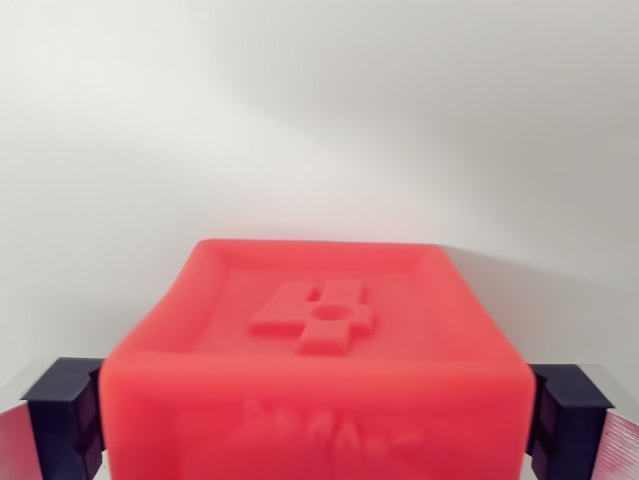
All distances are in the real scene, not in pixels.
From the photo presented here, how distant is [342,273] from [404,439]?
0.143 feet

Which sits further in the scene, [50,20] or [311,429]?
[50,20]

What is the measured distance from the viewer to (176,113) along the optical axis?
0.332 ft

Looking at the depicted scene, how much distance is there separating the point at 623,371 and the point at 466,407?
71mm

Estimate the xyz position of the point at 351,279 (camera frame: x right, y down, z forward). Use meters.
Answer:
(0.005, 0.008, 0.105)

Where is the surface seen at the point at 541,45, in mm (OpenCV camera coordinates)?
(41, -38, 98)

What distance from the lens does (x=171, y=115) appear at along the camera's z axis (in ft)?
0.33

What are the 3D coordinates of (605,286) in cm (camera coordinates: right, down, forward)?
(6.1, 1.0, 11.2)

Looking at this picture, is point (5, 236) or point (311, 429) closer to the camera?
point (311, 429)

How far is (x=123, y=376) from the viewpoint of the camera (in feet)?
0.22

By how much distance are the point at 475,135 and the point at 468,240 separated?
22 millimetres

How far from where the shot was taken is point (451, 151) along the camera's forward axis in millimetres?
104

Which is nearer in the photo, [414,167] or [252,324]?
[252,324]

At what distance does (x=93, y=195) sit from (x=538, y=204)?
0.305 feet

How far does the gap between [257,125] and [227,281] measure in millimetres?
32

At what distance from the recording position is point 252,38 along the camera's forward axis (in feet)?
0.32

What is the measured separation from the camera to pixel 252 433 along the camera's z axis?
6.9 cm

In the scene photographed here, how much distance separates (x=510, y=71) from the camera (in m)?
0.10

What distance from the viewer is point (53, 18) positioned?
0.10 metres

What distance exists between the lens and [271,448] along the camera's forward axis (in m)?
0.07

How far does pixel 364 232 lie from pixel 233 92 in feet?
0.13
